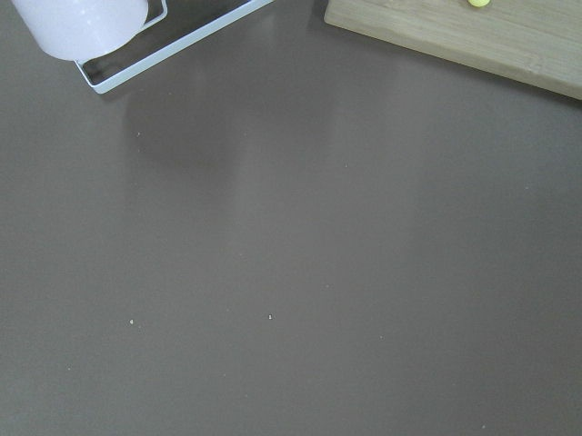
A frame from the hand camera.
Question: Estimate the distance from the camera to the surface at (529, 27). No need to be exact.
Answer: 37 cm

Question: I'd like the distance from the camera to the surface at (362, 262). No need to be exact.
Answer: 35 cm

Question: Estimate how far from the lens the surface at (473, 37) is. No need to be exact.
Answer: 36 cm

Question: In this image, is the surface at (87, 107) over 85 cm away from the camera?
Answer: No

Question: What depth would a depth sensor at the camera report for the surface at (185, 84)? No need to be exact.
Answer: 36 cm

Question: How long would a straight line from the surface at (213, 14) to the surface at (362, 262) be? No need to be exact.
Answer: 25 cm

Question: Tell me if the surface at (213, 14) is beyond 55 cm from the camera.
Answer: No

